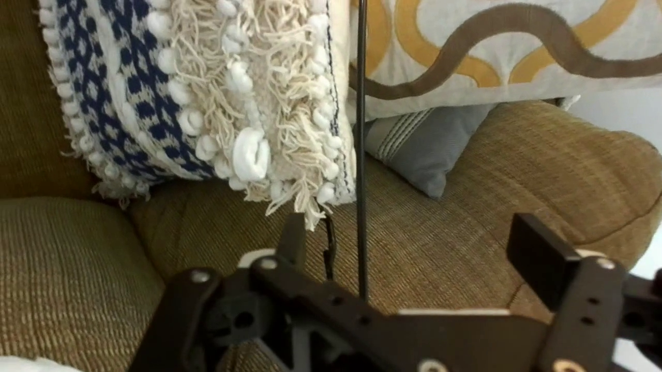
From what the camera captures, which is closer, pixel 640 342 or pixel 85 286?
pixel 640 342

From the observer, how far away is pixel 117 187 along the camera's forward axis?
0.480 m

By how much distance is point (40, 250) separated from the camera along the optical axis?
0.328 metres

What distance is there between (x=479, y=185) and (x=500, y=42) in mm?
214

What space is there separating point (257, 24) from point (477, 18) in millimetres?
200

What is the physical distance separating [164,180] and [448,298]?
0.355 m

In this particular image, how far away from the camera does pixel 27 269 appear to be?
1.001 feet

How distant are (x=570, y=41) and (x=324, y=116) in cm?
22.5

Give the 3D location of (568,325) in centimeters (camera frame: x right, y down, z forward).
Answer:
(5.0, 3.0, 8.1)

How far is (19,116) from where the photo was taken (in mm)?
467

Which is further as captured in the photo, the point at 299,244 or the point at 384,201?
the point at 384,201

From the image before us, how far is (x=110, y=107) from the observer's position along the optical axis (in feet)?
1.263

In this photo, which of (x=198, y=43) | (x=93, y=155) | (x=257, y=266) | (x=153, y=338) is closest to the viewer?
(x=153, y=338)

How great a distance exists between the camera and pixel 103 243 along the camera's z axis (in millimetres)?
386

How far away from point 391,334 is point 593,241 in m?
0.516

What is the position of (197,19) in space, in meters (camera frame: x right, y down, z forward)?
(-0.082, -0.101, 0.227)

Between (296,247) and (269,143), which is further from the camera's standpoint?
(269,143)

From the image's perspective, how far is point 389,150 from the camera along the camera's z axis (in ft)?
1.606

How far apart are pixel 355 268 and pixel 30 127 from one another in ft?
1.450

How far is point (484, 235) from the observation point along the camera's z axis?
1.447 ft

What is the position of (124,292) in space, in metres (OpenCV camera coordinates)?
(-0.184, 0.092, 0.334)

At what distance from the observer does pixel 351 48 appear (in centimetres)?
30.4

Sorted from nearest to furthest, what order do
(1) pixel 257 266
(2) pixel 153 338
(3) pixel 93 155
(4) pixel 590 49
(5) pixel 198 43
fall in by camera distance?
(2) pixel 153 338, (1) pixel 257 266, (5) pixel 198 43, (4) pixel 590 49, (3) pixel 93 155
